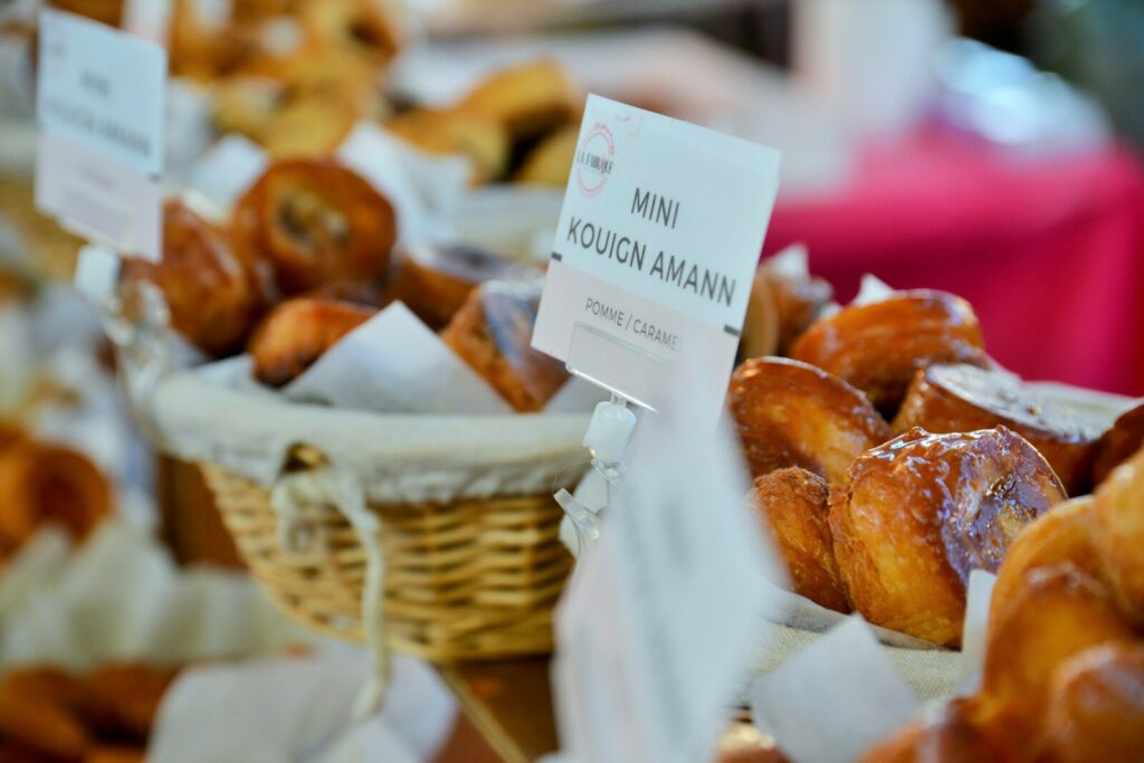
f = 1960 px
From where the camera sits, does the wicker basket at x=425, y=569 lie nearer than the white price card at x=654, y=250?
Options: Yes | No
No

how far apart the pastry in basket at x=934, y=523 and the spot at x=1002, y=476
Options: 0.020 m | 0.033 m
0.033 m

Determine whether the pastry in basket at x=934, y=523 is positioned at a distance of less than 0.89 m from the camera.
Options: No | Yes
Yes

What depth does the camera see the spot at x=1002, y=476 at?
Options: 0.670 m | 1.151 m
0.670 m

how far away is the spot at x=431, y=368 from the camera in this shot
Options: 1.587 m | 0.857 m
0.857 m

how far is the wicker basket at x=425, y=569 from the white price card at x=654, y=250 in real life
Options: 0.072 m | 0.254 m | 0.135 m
0.254 m

